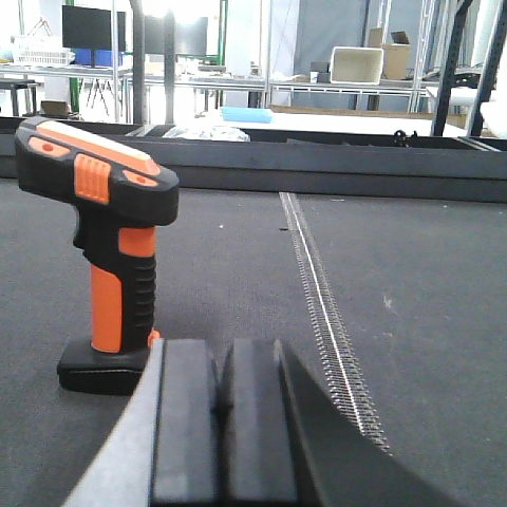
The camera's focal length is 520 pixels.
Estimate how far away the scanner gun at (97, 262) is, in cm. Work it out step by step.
True span ≈ 17.8 cm
Endpoints: (97, 135), (97, 392)
Span in the image = 392 − 135 = 257 px
Depth = focal length × true span / span in the image = 520 × 17.8 / 257 = 36.0 cm
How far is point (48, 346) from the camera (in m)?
0.429
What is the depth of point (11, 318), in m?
0.471
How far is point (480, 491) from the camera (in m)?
0.304
